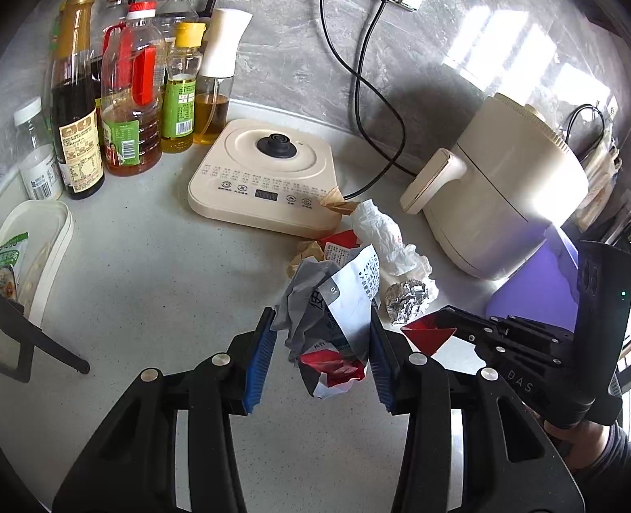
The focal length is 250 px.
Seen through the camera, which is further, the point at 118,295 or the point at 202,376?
the point at 118,295

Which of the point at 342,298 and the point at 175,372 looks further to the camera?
the point at 175,372

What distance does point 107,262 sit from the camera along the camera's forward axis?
171 millimetres

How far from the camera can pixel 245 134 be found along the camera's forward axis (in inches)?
12.64

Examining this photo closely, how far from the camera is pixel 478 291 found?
329 millimetres

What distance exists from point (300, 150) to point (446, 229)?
0.799 ft

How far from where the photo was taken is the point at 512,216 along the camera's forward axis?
0.243 m

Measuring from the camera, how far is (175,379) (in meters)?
0.070

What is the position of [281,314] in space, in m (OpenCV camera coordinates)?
(-0.016, 0.027, 0.114)

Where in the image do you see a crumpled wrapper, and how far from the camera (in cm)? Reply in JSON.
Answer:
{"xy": [338, 311], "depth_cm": 10.4}

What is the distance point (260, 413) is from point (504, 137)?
0.400 metres

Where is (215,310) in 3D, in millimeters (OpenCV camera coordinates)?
(-82, 45, 190)

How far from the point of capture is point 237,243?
0.239m

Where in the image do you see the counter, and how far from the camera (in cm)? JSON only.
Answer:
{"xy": [157, 283], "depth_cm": 18.3}

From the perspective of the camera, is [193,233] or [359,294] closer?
[359,294]

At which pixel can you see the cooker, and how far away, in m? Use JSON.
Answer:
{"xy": [274, 182], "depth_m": 0.273}

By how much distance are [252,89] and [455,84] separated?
34.9 centimetres

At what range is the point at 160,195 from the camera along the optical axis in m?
0.239

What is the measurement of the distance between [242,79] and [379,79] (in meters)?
0.222

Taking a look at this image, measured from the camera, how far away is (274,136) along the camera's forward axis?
0.308 metres
